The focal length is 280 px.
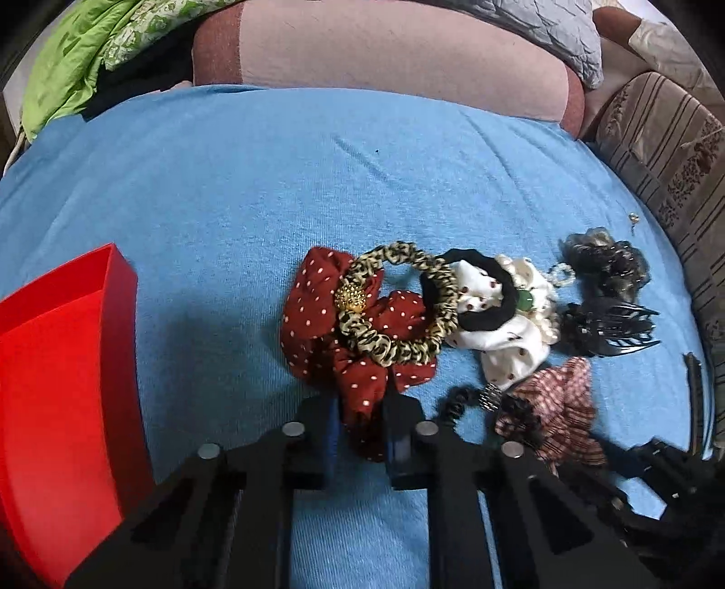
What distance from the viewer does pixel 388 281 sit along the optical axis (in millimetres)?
160

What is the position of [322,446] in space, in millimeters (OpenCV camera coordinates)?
(-11, 41, 71)

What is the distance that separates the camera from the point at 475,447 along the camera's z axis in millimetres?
66

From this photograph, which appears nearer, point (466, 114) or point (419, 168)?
point (419, 168)

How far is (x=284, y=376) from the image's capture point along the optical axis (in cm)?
12.8

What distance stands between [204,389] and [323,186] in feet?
0.516

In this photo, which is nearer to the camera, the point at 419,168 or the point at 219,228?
the point at 219,228

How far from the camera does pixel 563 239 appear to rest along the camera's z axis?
211 mm

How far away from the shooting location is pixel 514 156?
27.2cm

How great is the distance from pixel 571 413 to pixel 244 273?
200 millimetres

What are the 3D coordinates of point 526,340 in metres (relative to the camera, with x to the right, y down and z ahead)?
(0.080, 0.018, 0.116)

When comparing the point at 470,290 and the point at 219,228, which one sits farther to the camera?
the point at 219,228

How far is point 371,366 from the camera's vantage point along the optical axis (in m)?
0.098

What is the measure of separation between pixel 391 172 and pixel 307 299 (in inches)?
6.05

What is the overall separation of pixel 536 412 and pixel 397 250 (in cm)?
10.6

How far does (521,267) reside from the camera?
14.5cm

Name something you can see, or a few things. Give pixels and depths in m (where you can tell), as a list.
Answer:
- leopard-print scrunchie (399, 317): 0.111 m
- striped sofa (671, 150)
- red tray (55, 363)
- pink bolster (399, 59)
- blue bedsheet (236, 190): 0.181 m
- red polka-dot scrunchie (313, 313): 0.106 m

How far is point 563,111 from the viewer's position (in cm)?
36.1
